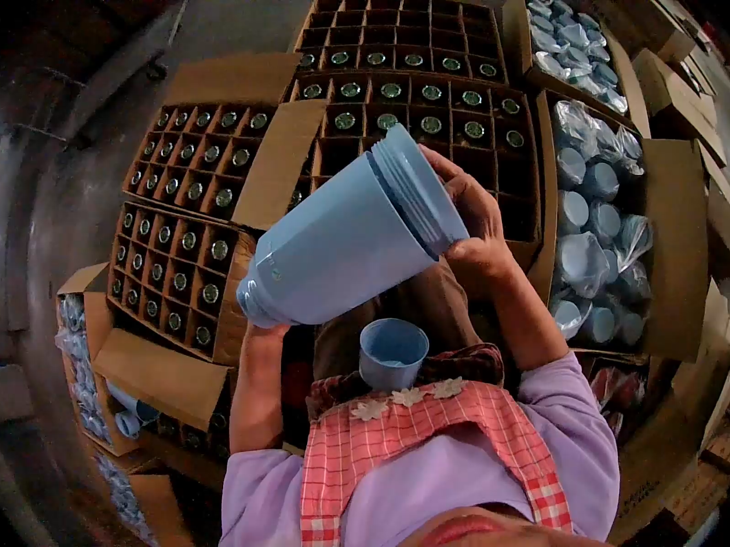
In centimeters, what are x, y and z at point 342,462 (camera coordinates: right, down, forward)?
(-2.1, 18.0, 22.5)

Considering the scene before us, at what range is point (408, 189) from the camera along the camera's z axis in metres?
0.217

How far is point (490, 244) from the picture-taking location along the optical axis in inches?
9.66

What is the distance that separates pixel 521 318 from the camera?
31.0 cm

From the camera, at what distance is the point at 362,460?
21.8 cm

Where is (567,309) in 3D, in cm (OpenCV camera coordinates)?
(46.9, 8.1, 52.8)

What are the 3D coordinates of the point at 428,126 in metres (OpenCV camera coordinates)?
(0.161, -0.369, 0.629)

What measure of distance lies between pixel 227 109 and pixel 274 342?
745 millimetres

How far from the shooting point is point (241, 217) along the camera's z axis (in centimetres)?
65.0

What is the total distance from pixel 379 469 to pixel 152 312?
82.7 cm

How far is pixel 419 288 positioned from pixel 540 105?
0.640m

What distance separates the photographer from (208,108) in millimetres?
693

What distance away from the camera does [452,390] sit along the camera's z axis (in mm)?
294

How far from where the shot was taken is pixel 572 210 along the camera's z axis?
0.535m

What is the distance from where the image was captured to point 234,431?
31.8 cm
